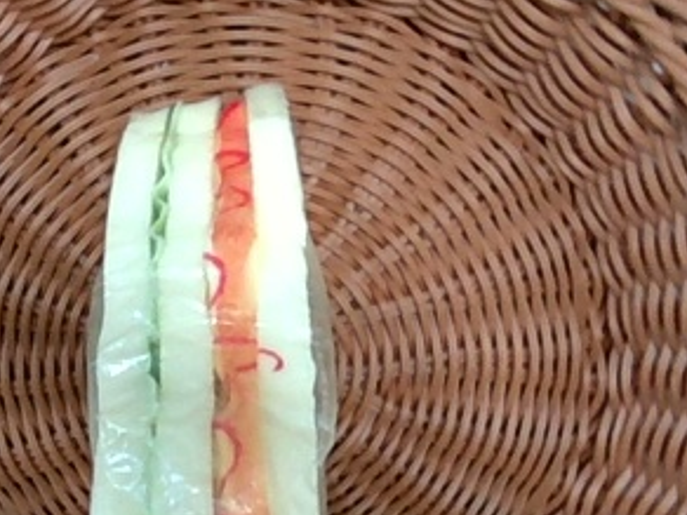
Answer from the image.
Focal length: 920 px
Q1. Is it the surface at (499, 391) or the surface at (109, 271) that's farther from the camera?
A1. Between the surface at (499, 391) and the surface at (109, 271), the one lying at greater depth is the surface at (499, 391).

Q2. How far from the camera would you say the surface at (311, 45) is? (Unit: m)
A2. Along the camera's viewing axis, the surface at (311, 45) is 0.275 metres out.

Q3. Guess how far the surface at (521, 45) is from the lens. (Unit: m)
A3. The z-distance from the camera to the surface at (521, 45) is 0.265 metres.

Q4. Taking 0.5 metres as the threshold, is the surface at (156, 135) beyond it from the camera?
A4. no

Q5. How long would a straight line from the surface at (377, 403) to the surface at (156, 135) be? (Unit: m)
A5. The straight-line distance between the surface at (377, 403) and the surface at (156, 135) is 0.111 metres.

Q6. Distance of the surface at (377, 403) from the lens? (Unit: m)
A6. From the viewpoint of this photo, the surface at (377, 403) is 0.285 metres away.

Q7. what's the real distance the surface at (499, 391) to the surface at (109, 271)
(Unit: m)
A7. The surface at (499, 391) and the surface at (109, 271) sit about 0.135 metres from each other.

